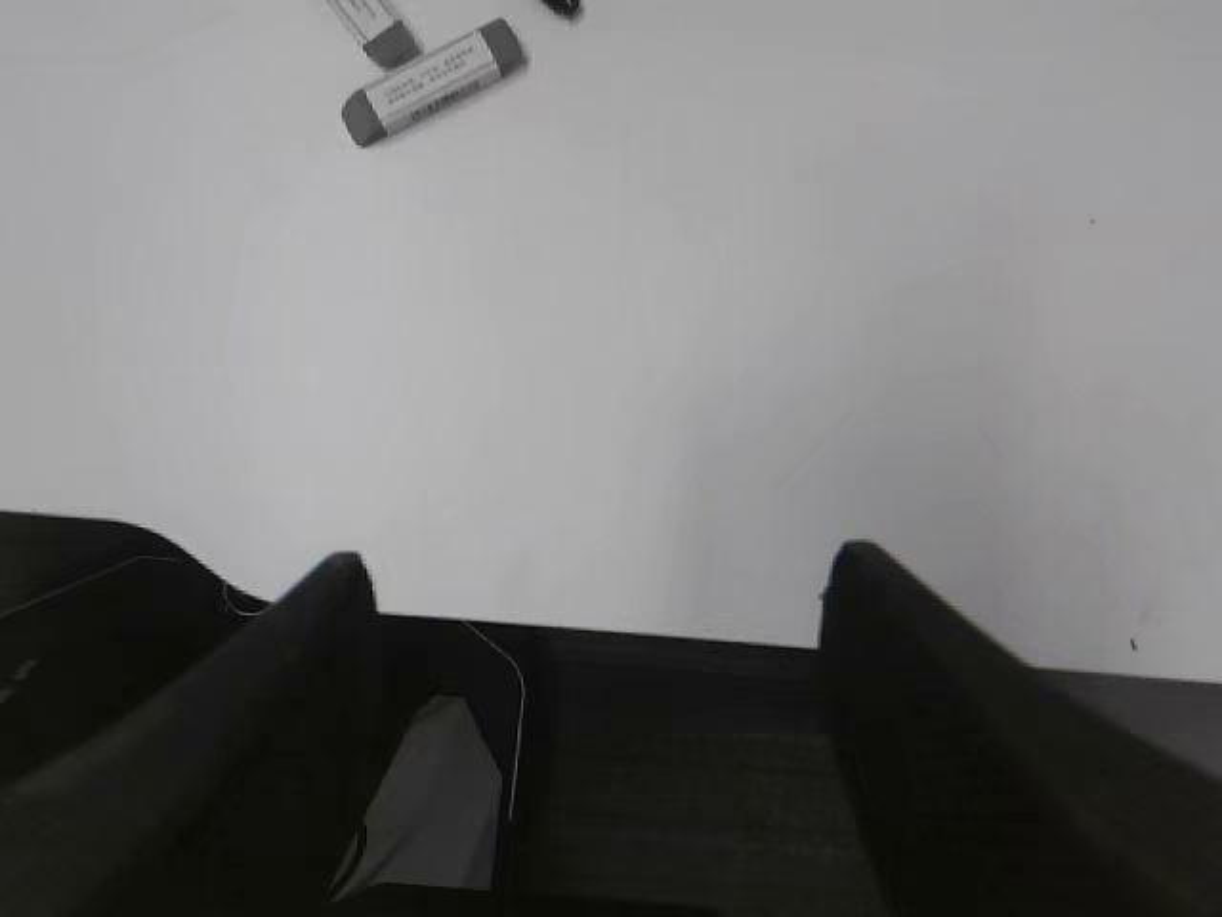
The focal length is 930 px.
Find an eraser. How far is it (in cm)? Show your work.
Location: (485, 56)
Opposite edges: (347, 125), (516, 40)
Apparent size = √((516 − 347)² + (125 − 40)²) = 189 px
True size ≈ 6.4 cm
Distance = focal length × true size / apparent size = 930 × 6.4 / 189 = 31.5 cm
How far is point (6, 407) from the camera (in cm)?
32.1
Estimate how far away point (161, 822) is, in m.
0.07
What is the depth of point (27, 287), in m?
0.32
